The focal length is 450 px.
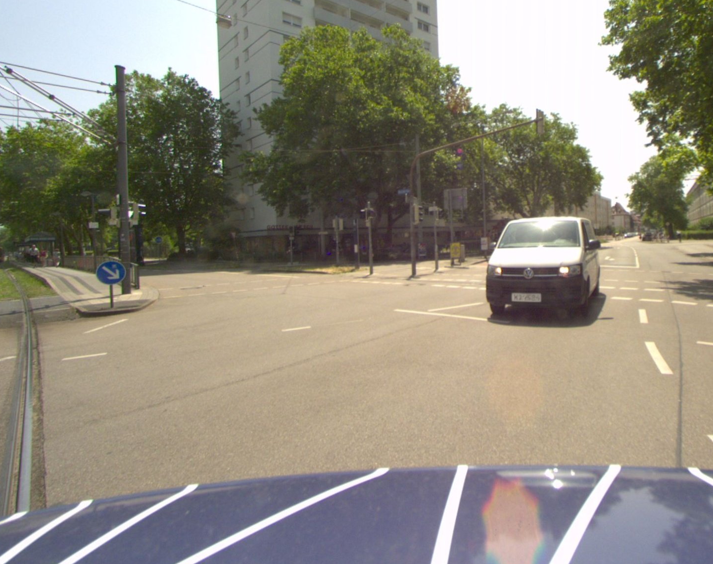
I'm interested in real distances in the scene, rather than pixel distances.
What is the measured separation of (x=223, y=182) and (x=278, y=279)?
3811 cm

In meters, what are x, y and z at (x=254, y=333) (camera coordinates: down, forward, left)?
(0.93, 9.27, 1.76)

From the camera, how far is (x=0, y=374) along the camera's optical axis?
7.89 meters

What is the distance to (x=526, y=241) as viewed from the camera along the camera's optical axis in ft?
32.1

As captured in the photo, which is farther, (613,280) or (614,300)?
(613,280)

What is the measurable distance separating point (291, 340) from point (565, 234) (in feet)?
19.4

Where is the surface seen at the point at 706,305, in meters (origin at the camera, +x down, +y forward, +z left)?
(0.62, 9.08, -8.18)

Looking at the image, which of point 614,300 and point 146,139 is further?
point 146,139

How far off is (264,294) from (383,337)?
369 inches

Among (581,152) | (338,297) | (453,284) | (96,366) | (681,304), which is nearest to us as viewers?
(96,366)

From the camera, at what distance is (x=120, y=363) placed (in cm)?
790

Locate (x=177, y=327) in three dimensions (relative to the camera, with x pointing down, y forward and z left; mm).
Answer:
(882, 10707, 3508)

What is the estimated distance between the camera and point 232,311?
12.5 meters

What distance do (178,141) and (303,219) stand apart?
791 inches

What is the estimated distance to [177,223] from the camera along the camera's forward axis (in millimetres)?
61063

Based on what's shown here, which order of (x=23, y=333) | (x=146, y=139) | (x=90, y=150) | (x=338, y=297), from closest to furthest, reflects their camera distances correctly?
1. (x=23, y=333)
2. (x=338, y=297)
3. (x=146, y=139)
4. (x=90, y=150)

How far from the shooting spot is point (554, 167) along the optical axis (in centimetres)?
4831

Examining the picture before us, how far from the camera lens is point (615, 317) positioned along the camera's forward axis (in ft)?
28.0

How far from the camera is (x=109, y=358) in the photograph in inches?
327

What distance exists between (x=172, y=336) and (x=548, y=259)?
7.26 m

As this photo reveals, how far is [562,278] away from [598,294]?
2.61 metres

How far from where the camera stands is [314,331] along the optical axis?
907cm

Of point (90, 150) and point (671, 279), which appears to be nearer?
point (671, 279)
